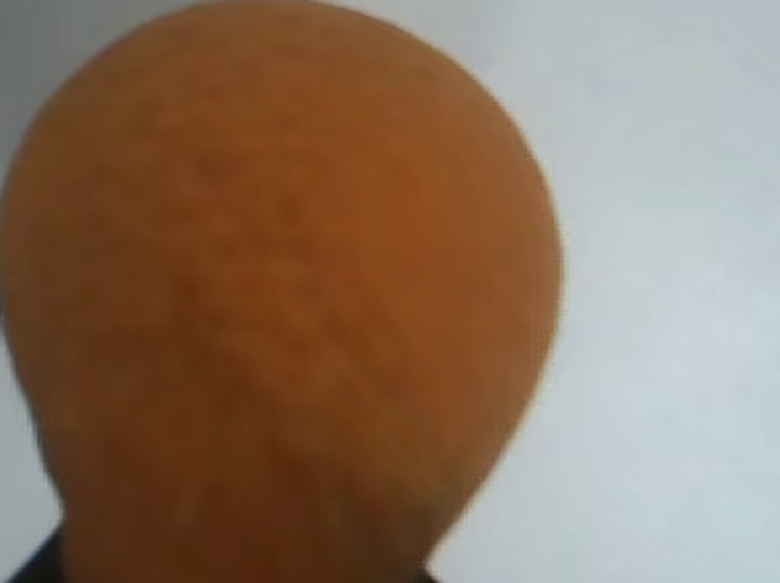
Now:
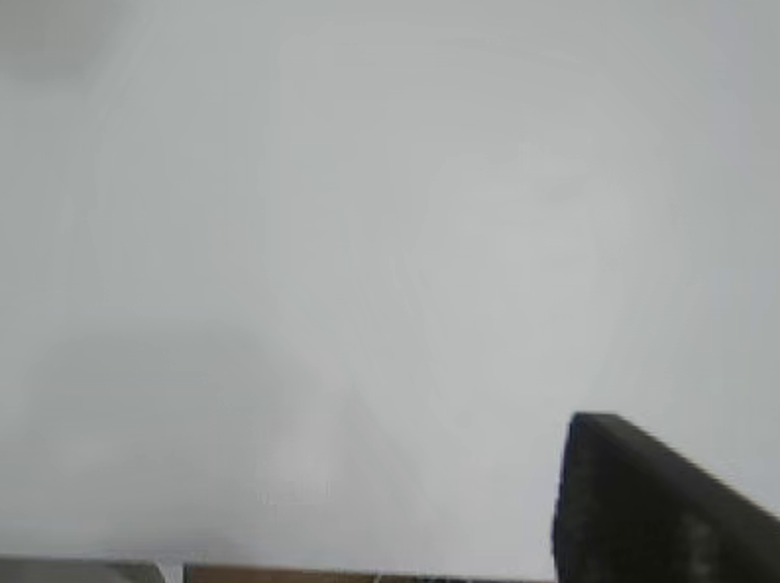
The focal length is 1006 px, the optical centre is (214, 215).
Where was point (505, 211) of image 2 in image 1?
out of view
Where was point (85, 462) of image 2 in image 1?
out of view
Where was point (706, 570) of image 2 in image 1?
on the gripper
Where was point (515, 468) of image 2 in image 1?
out of view
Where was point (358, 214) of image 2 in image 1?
out of view
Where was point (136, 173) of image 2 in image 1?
out of view
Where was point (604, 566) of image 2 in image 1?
on the gripper
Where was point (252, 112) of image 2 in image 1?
out of view
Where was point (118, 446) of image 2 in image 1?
out of view
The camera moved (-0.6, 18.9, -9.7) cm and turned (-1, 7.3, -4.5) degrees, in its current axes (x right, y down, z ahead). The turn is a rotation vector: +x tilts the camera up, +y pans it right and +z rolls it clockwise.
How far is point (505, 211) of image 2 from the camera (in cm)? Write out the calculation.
Match in image 1: out of view, so can't triangulate
Depth: about 32.9 cm
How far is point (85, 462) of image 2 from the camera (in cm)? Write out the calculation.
Match in image 1: out of view, so can't triangulate
Depth: about 34.5 cm
